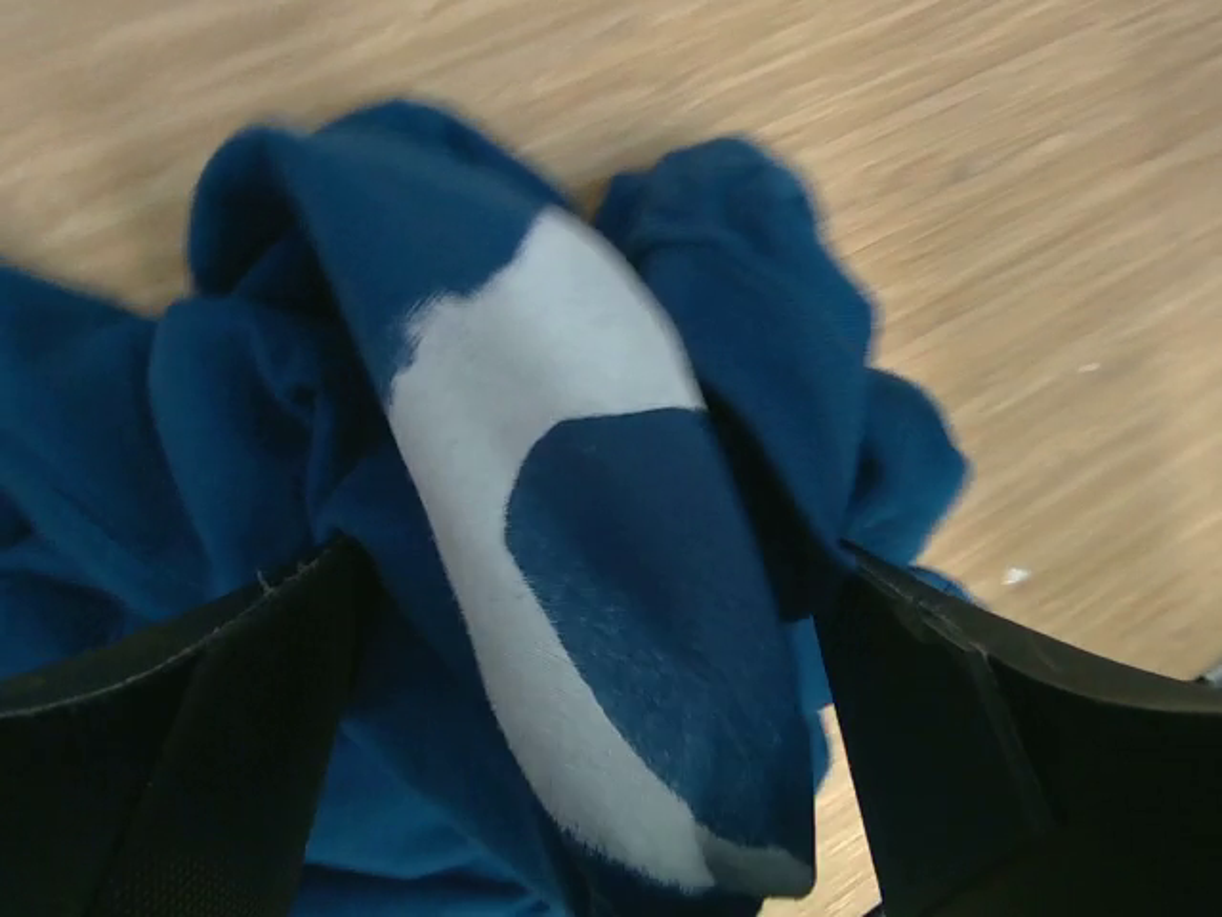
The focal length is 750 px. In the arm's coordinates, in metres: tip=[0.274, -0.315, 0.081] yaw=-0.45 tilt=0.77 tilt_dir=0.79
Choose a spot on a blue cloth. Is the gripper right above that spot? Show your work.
Blue cloth: at (604, 447)
Where the gripper would land: (595, 554)
Offset right in the picture: about -0.008 m
Offset up in the picture: about 0.025 m
Picture right, in the arm's axes = (cos(yaw), sin(yaw)) = (cos(-0.45), sin(-0.45)) = (0.900, -0.435)
Picture up, in the arm's axes = (-sin(yaw), cos(yaw)) = (0.435, 0.900)
Move = offset right * picture right + offset up * picture up = -0.008 * (0.900, -0.435) + 0.025 * (0.435, 0.900) = (0.004, 0.026) m
Goal = tip + move = (0.274, -0.315) + (0.004, 0.026) = (0.278, -0.289) m
Distance to move = sqrt(0.004^2 + 0.026^2) = 0.026 m
Lined up (within 0.02 m)? 0.026 >= 0.02, so no
